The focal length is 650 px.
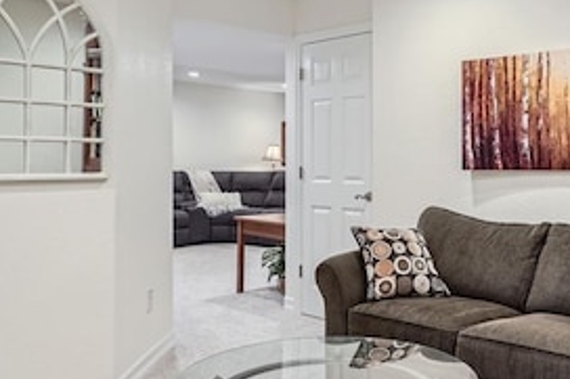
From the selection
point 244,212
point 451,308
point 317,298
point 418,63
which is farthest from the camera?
point 244,212

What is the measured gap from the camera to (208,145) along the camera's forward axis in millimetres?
10036

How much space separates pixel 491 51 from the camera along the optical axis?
3276 mm

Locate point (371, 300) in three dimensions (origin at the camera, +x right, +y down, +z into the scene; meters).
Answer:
(0.40, 0.49, 2.88)

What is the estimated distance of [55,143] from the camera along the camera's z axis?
299cm

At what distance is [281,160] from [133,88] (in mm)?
7293

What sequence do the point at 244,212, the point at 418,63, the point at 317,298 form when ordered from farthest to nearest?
the point at 244,212, the point at 317,298, the point at 418,63

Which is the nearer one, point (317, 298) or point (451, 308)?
point (451, 308)

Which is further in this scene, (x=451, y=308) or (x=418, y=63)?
(x=418, y=63)

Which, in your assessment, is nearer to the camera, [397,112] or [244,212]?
[397,112]

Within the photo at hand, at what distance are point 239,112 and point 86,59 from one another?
7.43m

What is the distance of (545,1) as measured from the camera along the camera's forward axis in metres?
3.01

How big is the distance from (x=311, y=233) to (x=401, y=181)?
3.56 feet

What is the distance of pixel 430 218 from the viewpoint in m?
3.33

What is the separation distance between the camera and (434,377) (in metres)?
1.98

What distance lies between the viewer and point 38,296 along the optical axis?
9.63 feet

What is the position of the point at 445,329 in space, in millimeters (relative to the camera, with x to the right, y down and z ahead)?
(622, 539, 2463)

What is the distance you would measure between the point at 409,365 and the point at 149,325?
1.92 m

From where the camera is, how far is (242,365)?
2.22 metres

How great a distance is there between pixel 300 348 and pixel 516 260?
111 centimetres

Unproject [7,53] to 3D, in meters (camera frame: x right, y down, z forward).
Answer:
(-1.10, -0.56, 2.86)

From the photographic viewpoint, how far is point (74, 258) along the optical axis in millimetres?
3020

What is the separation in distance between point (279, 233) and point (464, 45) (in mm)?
2400
